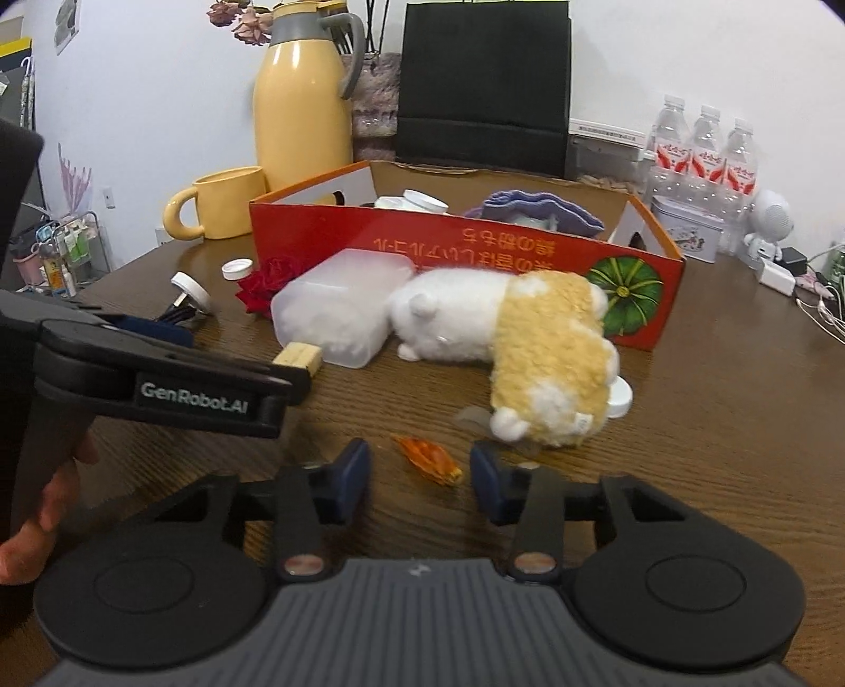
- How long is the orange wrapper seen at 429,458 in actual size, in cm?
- Around 3.1 cm, longest side.
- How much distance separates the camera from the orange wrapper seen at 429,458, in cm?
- 16.1 cm, roughly.
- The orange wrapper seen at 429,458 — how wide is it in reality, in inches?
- 0.6 in, roughly.
